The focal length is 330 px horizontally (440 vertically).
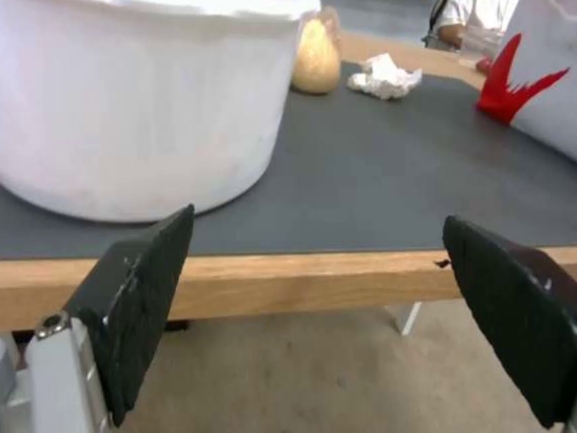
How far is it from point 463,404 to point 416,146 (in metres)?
0.967

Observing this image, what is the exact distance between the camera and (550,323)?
0.255 feet

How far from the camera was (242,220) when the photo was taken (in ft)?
0.652

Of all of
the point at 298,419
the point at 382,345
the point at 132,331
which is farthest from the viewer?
the point at 382,345

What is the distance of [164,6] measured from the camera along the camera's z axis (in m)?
0.118

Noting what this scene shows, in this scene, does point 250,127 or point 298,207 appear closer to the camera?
point 250,127

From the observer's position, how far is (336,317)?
1210 mm

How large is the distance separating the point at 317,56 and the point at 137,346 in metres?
0.328

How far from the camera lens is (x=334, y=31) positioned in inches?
15.21

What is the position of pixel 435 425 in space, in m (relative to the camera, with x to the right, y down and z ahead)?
(0.442, 0.471, 0.968)

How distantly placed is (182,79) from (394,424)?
39.95 inches

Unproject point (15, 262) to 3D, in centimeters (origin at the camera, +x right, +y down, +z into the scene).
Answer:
(-12.6, 1.6, 15.1)

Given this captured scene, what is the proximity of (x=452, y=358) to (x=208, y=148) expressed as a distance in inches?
48.93

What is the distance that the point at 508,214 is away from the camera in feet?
0.851

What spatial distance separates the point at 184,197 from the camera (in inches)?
7.00

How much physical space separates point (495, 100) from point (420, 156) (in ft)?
0.762

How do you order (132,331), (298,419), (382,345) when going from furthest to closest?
1. (382,345)
2. (298,419)
3. (132,331)

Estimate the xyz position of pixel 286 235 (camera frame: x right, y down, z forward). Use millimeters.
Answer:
(-1, 9, 196)

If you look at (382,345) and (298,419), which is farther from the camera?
(382,345)

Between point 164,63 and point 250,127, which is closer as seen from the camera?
point 164,63

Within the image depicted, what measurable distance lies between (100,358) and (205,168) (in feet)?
0.358

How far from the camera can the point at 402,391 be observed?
1028 millimetres

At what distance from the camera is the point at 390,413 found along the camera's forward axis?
0.964 m
